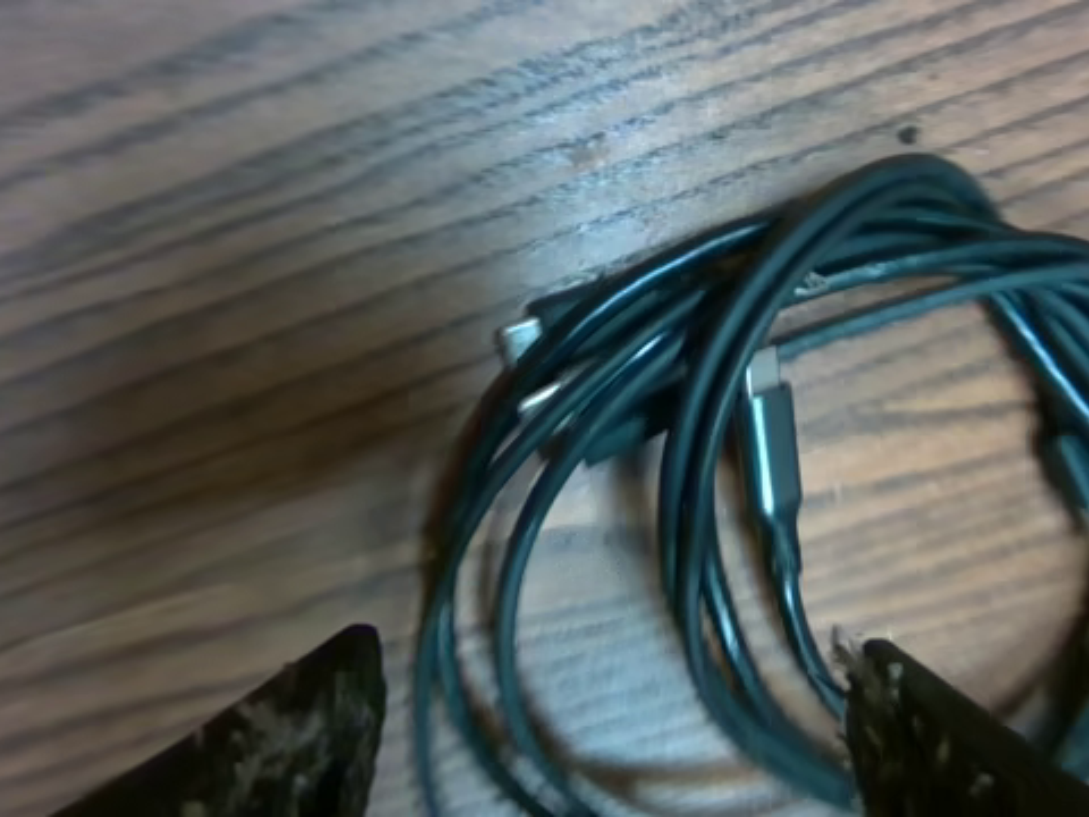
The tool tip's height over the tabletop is 0.042 metres.
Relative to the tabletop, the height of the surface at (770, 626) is 0.000 metres.
